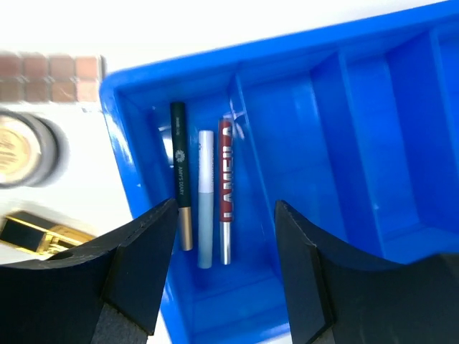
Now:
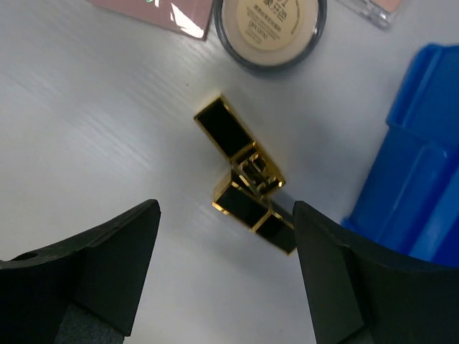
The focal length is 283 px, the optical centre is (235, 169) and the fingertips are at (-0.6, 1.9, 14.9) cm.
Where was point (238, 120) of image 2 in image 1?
[28, 224]
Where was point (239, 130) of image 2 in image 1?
[32, 230]
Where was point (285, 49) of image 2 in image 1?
[26, 163]
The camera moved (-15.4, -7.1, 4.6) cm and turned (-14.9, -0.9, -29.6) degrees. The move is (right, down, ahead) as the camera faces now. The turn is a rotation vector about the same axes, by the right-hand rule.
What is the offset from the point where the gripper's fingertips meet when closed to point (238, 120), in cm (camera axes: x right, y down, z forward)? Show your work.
In image 1: (28, 224)
Lens distortion: small
With the camera's turn undone = (28, 224) rotated by (14.9, 0.9, 29.6) degrees = (47, 42)
Parallax in x = 47 - 238 = -191 px
Pixels from centre = 47 - 235 = -188 px
Depth = (focal length * move right - pixels from centre * move ahead) / parallax = (283 * (-15.4) - (-188) * 4.6) / (-191) = (-4358.2 - (-864.8)) / (-191) = -3493.4 / (-191) = 18.3 cm
Right of the camera = (x - centre x) * depth / focal length = (238 - 235) * 18.3 / 283 = 0.2 cm
Down from the camera = (y - centre y) * depth / focal length = (120 - 169) * 18.3 / 283 = -3.2 cm
From the fingertips = (right, down, depth) - fingertips = (0.2, -3.2, 18.3) - (-0.6, 1.9, 14.9) = (0.8, -5.1, 3.4) cm
Between the fingers? no
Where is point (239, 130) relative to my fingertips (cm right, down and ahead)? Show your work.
In image 1: (32, 230)
Lens distortion: small
With the camera's turn undone = (32, 230) rotated by (14.9, 0.9, 29.6) degrees = (49, 50)
Parallax in x = 49 - 239 = -190 px
Pixels from centre = 49 - 235 = -186 px
Depth = (focal length * move right - pixels from centre * move ahead) / parallax = (283 * (-15.4) - (-186) * 4.6) / (-190) = (-4358.2 - (-855.6)) / (-190) = -3502.6 / (-190) = 18.4 cm
Right of the camera = (x - centre x) * depth / focal length = (239 - 235) * 18.4 / 283 = 0.3 cm
Down from the camera = (y - centre y) * depth / focal length = (130 - 169) * 18.4 / 283 = -2.5 cm
From the fingertips = (right, down, depth) - fingertips = (0.3, -2.5, 18.4) - (-0.6, 1.9, 14.9) = (0.9, -4.4, 3.5) cm
Between the fingers? no
